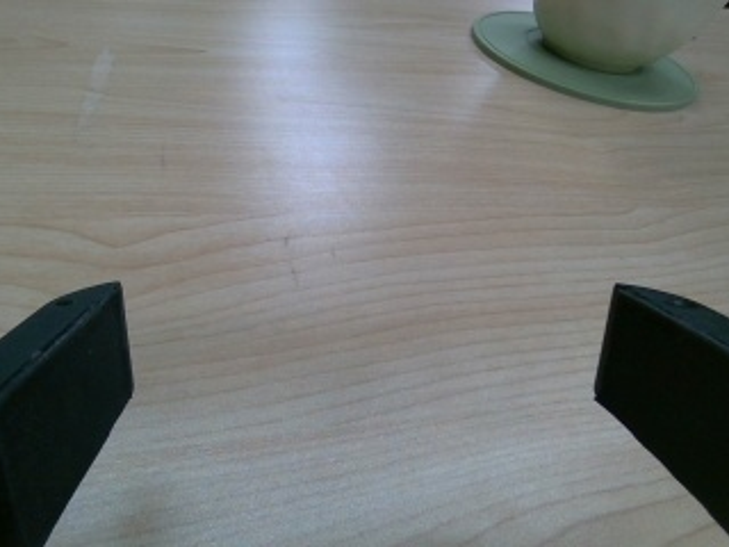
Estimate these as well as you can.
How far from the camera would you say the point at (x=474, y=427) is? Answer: Around 14.0 centimeters.
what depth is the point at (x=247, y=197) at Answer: The camera is 19.0 centimeters from the point at (x=247, y=197).
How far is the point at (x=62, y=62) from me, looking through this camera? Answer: It's roughly 23.4 centimeters from the lens.
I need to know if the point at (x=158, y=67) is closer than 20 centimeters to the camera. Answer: No
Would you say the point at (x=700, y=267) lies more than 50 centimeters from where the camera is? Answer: No
